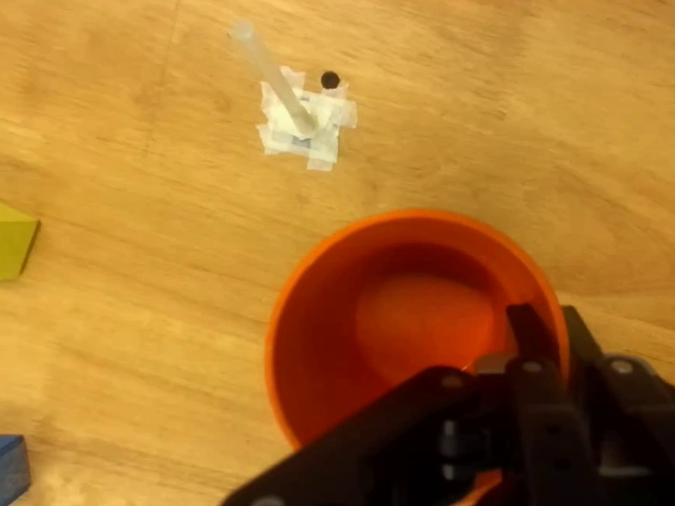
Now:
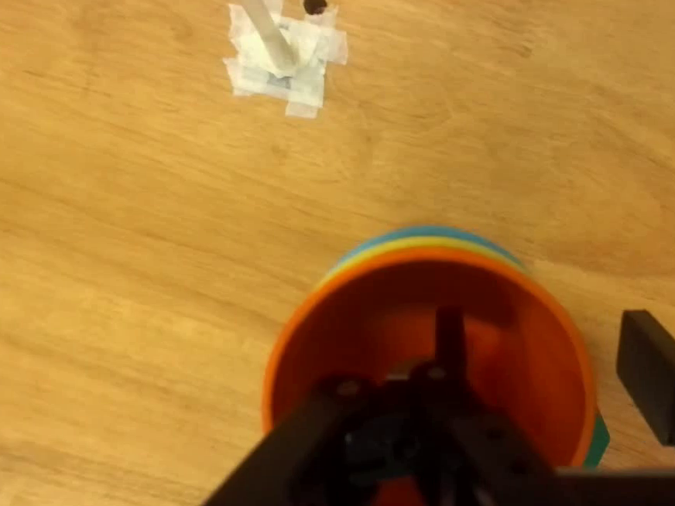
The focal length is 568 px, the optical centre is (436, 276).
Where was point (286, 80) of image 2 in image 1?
[307, 141]
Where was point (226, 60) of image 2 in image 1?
[258, 126]
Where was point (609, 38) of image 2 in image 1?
[568, 103]
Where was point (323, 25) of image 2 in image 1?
[336, 97]
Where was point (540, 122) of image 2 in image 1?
[514, 171]
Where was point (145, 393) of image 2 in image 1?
[192, 397]
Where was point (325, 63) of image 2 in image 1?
[338, 127]
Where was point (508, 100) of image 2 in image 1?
[487, 154]
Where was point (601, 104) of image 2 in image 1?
[563, 156]
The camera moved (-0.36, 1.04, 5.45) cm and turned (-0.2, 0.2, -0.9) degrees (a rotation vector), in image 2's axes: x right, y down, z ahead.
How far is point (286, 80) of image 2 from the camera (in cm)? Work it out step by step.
In image 1: (307, 141)
Lens distortion: small
Corrected for the turn = (307, 141) rotated by (0.2, -0.2, 0.9) degrees = (307, 137)
Shift in y = 137 - 80 = 57 px
Pixels from centre = 137 - 276 = -139 px
Depth = (focal length × move down - pixels from centre × move ahead) / shift = (568 × 1.04 - (-139) × 5.45) / 57 = (590.72 - (-757.55)) / 57 = 1348.27 / 57 = 23.7 cm
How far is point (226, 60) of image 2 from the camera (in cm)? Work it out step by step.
In image 1: (258, 126)
Lens distortion: small
Corrected for the turn = (258, 126) rotated by (0.2, -0.2, 0.9) degrees = (258, 121)
Shift in y = 121 - 60 = 61 px
Pixels from centre = 121 - 276 = -155 px
Depth = (focal length × move down - pixels from centre × move ahead) / shift = (568 × 1.04 - (-155) × 5.45) / 61 = (590.72 - (-844.75)) / 61 = 1435.47 / 61 = 23.5 cm
